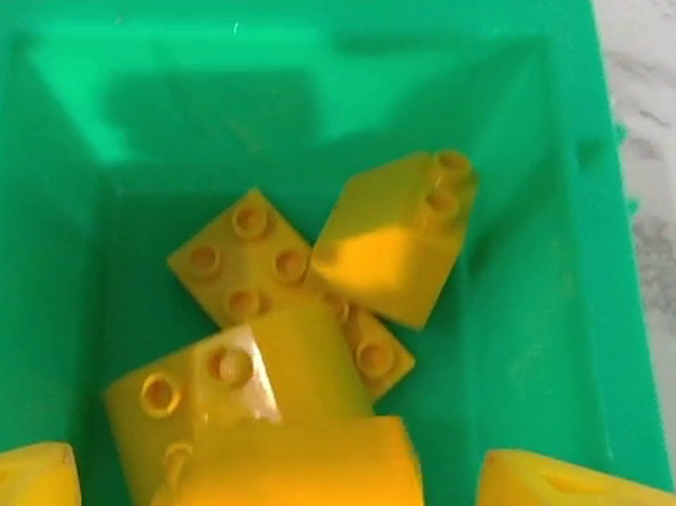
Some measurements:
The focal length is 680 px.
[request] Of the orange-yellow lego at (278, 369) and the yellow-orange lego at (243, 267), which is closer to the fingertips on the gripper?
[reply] orange-yellow lego
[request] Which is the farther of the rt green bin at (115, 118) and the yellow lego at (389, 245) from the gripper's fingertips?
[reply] rt green bin
